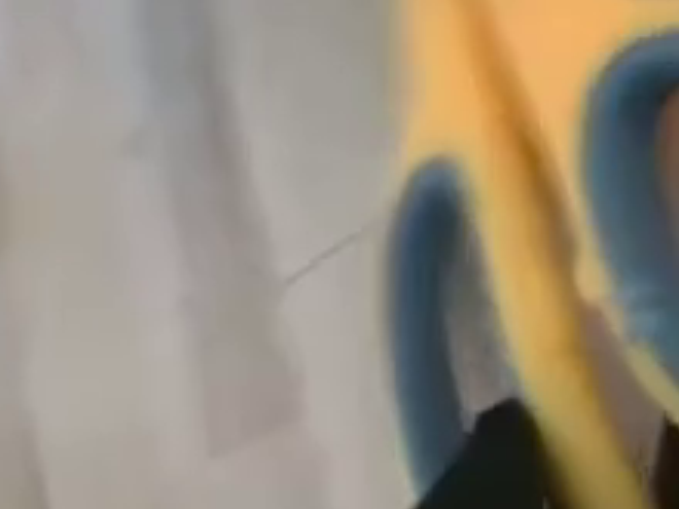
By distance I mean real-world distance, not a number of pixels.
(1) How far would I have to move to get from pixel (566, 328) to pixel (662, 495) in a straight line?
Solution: approximately 19 millimeters
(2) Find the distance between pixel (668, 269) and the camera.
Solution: approximately 89 millimeters
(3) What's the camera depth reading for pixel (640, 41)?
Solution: approximately 89 millimeters
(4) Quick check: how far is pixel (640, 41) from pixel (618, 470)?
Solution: approximately 40 millimeters
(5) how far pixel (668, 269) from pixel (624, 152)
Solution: approximately 12 millimeters
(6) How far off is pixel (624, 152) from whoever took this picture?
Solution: approximately 93 millimeters
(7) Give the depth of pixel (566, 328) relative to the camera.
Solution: approximately 98 millimeters
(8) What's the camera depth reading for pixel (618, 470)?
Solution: approximately 91 millimeters
